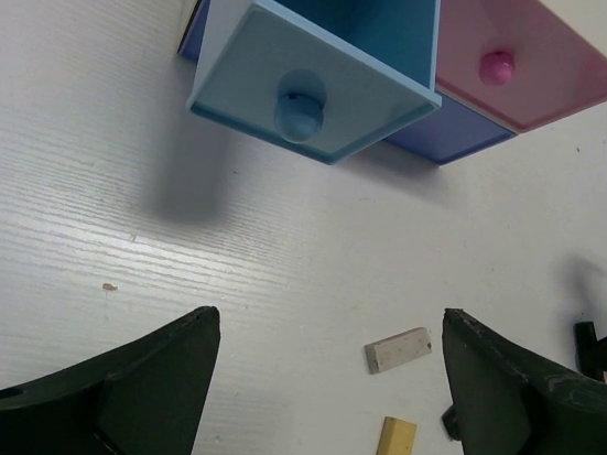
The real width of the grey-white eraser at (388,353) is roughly two centimetres.
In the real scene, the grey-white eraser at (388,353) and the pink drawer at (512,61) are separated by twenty centimetres, point to point.
